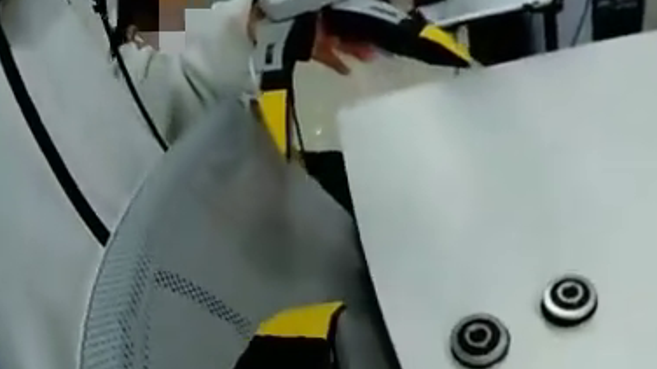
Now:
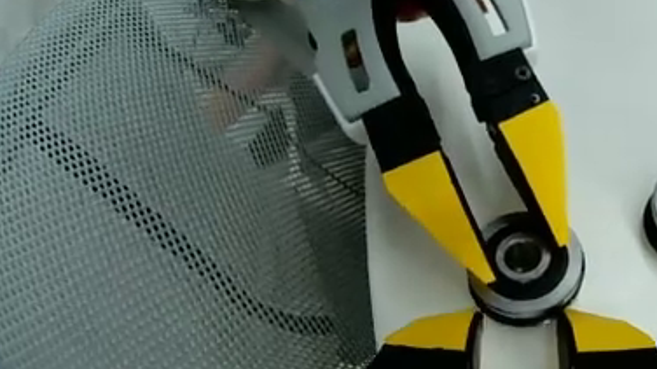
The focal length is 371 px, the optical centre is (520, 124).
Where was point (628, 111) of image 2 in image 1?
[528, 243]
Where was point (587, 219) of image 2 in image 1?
[510, 309]
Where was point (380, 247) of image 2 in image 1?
[398, 337]
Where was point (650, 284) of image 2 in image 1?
[548, 337]
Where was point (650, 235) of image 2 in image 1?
[544, 313]
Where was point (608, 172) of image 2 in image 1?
[519, 282]
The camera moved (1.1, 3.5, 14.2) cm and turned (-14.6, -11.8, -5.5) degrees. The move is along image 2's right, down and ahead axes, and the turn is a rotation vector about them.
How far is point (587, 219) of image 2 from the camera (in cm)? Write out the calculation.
Same point in image 1: (510, 309)
Lens distortion: too large to triangulate
Depth ≈ 15.5 cm
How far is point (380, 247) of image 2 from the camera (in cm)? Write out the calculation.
Same point in image 1: (398, 337)
Lens distortion: too large to triangulate
Depth ≈ 15.4 cm
